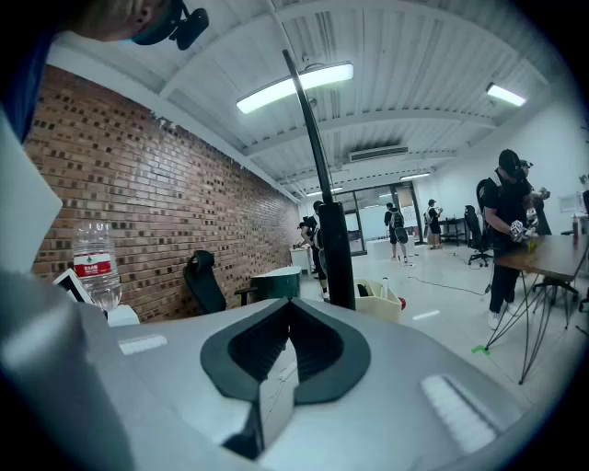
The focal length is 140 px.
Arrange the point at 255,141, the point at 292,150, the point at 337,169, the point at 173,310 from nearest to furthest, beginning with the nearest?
the point at 173,310 < the point at 255,141 < the point at 292,150 < the point at 337,169

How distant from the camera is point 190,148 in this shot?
1.09 m

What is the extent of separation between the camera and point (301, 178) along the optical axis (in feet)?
11.09

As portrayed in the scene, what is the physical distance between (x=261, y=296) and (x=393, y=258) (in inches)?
137.29

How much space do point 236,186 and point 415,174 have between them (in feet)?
16.57

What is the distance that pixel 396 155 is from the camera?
2281 mm

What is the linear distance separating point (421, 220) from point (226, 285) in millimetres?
5348

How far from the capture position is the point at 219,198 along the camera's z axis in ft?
4.86

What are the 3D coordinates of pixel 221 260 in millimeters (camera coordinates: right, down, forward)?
(-777, 305, 1397)

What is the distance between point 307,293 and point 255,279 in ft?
3.69

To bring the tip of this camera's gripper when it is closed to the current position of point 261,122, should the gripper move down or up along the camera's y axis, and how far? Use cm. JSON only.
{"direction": "up", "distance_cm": 162.2}

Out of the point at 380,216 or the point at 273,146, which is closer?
the point at 273,146

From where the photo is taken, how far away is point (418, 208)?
349.3 centimetres

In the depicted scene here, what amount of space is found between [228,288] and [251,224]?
1.00 metres

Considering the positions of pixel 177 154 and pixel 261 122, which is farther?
pixel 261 122

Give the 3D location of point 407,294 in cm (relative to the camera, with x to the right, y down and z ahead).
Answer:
(152.0, 82.6, 144.4)

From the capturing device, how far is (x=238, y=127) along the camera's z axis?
162.5 cm

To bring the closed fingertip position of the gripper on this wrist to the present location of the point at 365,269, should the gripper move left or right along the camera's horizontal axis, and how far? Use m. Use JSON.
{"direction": "right", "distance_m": 1.679}

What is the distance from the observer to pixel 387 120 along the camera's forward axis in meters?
1.44

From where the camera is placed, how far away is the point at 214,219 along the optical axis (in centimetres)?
138.7

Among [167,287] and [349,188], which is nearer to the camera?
[167,287]

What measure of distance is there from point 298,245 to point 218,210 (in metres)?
2.50

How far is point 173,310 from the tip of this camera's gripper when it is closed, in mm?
1264

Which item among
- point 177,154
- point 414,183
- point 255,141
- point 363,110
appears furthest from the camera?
point 414,183

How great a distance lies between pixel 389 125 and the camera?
170.5cm

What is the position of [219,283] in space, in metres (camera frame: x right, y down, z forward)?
(-0.769, 0.536, 1.311)

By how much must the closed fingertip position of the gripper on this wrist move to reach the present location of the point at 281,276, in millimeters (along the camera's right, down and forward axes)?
(-133, 471, 1510)
